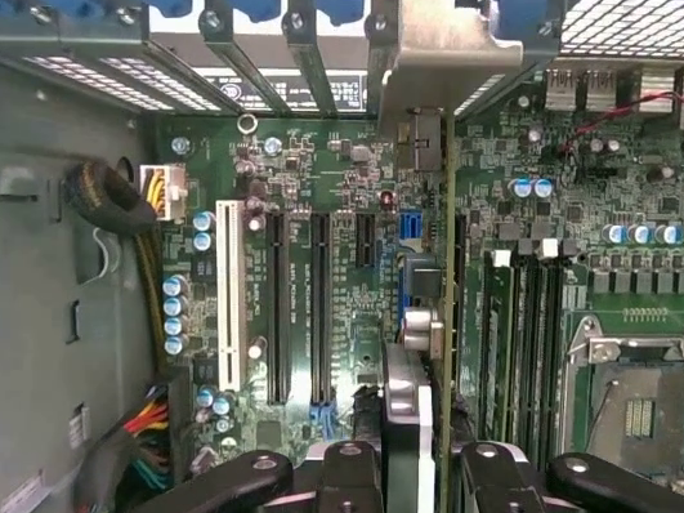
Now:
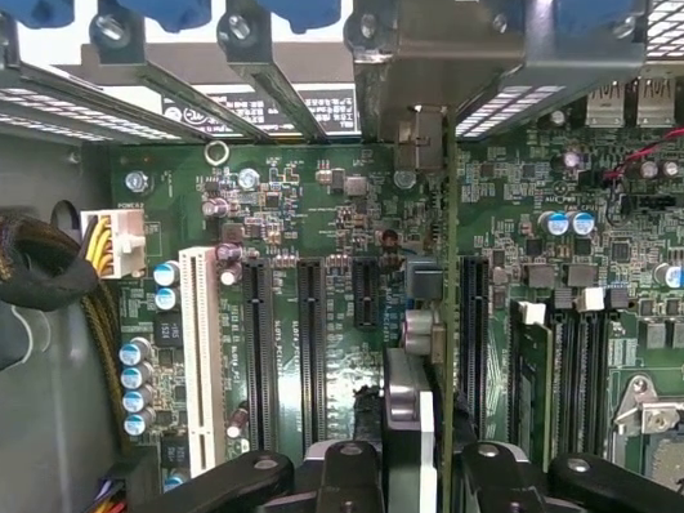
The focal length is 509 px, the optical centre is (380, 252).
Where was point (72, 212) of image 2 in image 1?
[129, 167]
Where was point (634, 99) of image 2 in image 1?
[584, 88]
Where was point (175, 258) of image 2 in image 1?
[212, 208]
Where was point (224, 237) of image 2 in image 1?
[251, 193]
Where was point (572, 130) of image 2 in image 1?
[536, 113]
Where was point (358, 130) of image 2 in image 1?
[363, 109]
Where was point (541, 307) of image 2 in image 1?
[507, 252]
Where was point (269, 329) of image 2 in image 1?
[286, 269]
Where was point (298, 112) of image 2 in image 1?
[322, 89]
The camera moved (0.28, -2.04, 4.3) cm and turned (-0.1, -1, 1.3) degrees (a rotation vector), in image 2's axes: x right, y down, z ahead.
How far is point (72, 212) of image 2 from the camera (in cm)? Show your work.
Match in image 1: (129, 167)
Lens distortion: small
Corrected for the turn = (129, 167) rotated by (0.1, 1, -1.3) degrees = (138, 172)
Shift in x = 138 - 72 = 66 px
Pixels from centre = 138 - 380 = -242 px
Depth = (focal length * move right - pixels from centre * move ahead) / shift = (509 * 0.28 - (-242) * 4.3) / 66 = (142.52 - (-1040.6)) / 66 = 1183.12 / 66 = 17.9 cm
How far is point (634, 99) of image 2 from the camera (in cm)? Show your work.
Match in image 1: (584, 88)
Lens distortion: small
Corrected for the turn = (584, 88) rotated by (0.1, 1, -1.3) degrees = (591, 81)
Shift in x = 591 - 634 = -43 px
Pixels from centre = 591 - 380 = 211 px
Depth = (focal length * move right - pixels from centre * move ahead) / shift = (509 * 0.28 - 211 * 4.3) / (-43) = (142.52 - 907.3) / (-43) = -764.78 / (-43) = 17.8 cm
